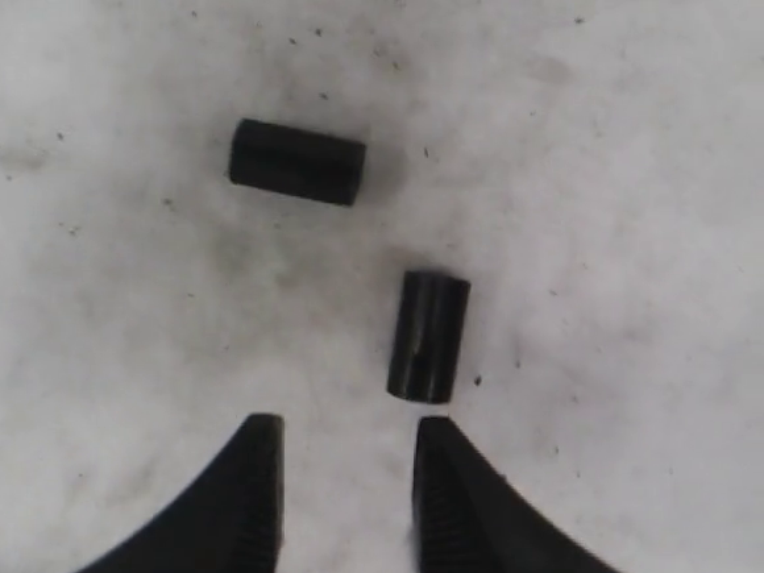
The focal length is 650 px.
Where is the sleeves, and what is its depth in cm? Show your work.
Location: (428, 336)
Opposite edges: (418, 400), (438, 272)
Apparent size = √((438 − 418)² + (400 − 272)²) = 130 px
Actual size ≈ 3.4 cm
Distance = focal length × actual size ÷ apparent size = 650 × 3.4 ÷ 130 = 17.0 cm
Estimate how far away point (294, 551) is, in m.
0.188
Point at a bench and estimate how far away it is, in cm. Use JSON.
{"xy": [606, 198], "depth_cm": 17.9}
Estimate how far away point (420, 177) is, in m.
0.179
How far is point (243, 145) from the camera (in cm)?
16.6
